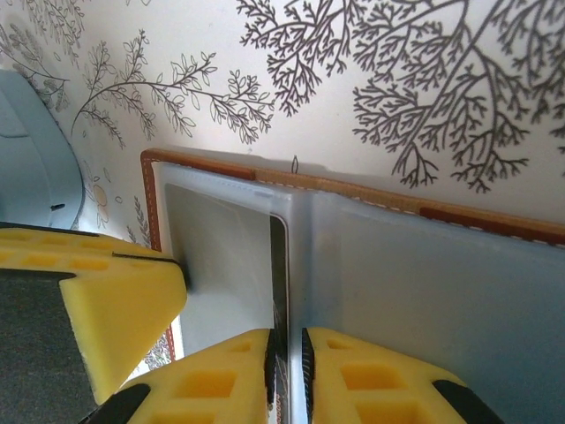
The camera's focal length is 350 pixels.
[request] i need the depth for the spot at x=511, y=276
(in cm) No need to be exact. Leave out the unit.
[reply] 6
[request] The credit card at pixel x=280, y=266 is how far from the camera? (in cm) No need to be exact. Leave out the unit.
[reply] 9
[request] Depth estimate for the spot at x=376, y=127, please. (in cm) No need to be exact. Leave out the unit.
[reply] 7
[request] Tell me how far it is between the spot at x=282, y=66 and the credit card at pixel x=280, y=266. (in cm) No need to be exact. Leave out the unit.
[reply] 5
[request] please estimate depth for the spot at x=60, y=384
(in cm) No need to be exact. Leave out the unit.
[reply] 9
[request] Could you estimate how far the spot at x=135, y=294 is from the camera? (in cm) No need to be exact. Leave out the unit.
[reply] 10
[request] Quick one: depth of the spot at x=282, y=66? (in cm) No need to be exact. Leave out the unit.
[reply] 8
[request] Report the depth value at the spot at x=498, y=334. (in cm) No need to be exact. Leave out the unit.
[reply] 6
